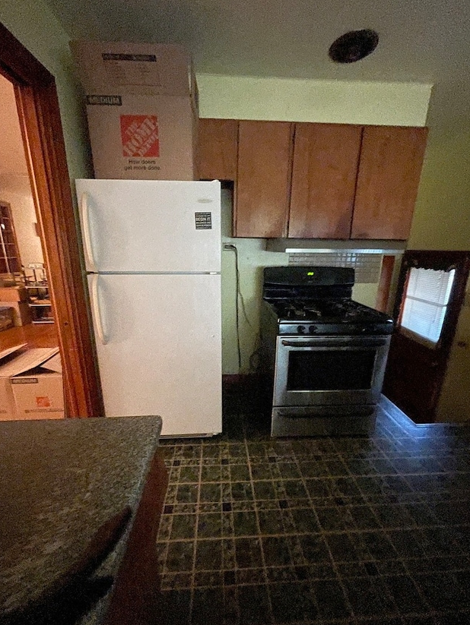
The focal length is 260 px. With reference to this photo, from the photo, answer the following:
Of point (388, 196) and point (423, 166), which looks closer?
point (388, 196)

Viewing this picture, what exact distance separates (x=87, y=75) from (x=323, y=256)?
206 centimetres

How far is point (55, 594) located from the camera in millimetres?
338

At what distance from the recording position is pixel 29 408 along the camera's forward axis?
5.84ft

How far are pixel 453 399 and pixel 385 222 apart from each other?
185 cm

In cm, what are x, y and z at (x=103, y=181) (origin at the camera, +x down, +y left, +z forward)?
(-71, 72, 143)

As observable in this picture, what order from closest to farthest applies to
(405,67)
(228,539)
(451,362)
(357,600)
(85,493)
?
(85,493) → (357,600) → (228,539) → (405,67) → (451,362)

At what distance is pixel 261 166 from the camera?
75.6 inches

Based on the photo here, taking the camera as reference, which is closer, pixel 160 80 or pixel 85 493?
pixel 85 493

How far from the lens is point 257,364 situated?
261 cm

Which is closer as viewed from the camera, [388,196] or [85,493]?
[85,493]

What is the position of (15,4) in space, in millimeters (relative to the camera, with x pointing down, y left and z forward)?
(-1311, 932, 1130)

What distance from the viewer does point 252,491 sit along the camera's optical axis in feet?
5.05

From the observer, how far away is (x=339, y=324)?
69.4 inches

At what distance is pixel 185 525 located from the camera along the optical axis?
1349 mm

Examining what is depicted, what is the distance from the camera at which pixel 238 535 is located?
1306 millimetres

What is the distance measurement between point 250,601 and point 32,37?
8.82 feet

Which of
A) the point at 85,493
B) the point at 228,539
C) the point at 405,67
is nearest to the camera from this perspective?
the point at 85,493

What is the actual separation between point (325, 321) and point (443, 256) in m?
1.39

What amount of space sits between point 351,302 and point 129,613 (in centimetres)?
228

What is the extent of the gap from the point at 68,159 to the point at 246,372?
215 centimetres

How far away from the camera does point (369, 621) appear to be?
3.33 ft

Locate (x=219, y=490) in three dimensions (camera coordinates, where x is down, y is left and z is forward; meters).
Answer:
(1.06, 0.09, 1.54)
